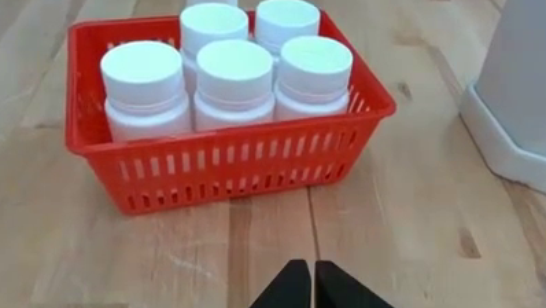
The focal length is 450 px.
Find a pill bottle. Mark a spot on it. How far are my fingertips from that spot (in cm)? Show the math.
Where the fingertips would meet: at (322, 286), depth ≈ 10.9 cm
Pill bottle: at (233, 99), depth ≈ 20.7 cm
Ahead = object depth − fingertip depth = 20.7 − 10.9 = 9.8 cm
Right of the fingertips ≈ -3.1 cm
Down from the fingertips ≈ -6.9 cm
Straight-line distance = √(ahead² + right² + down²) = √(9.8² + (-3.1)² + (-6.9)²) = 12.4 cm
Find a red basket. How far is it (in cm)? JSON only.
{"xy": [173, 171], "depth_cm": 21.2}
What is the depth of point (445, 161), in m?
0.285
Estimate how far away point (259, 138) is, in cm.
21.0
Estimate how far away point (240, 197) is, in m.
0.250
